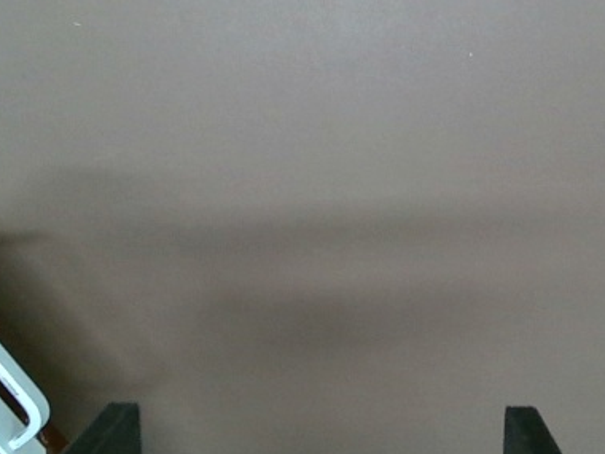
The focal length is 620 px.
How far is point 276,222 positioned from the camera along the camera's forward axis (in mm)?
564

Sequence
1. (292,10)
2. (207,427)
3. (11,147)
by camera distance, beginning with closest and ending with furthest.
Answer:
(292,10), (11,147), (207,427)

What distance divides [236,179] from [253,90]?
0.080 meters

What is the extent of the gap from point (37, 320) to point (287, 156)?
11.16 inches

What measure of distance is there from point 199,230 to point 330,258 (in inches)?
4.76

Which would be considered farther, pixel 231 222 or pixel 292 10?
pixel 231 222

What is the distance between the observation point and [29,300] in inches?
23.77

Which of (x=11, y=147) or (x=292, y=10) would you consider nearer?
(x=292, y=10)

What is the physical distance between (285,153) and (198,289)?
15.1 cm

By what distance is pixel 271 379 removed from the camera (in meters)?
0.604

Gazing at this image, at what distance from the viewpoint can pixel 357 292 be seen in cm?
57.4

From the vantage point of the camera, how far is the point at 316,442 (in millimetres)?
616

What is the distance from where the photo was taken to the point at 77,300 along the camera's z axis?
1.965ft

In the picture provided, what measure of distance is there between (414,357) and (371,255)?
109 mm

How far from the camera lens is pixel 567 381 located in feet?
1.902

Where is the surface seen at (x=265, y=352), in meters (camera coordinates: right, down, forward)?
(-0.034, 0.118, 0.597)

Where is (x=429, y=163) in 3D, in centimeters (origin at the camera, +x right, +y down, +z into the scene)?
(11.2, -5.7, 53.7)

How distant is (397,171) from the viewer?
0.542 metres

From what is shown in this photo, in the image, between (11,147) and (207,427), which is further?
(207,427)

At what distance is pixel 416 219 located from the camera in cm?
55.2

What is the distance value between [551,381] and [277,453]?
0.901 feet

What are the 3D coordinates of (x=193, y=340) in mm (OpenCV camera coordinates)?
(-101, 105, 600)

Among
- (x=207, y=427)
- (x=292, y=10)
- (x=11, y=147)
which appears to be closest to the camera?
(x=292, y=10)
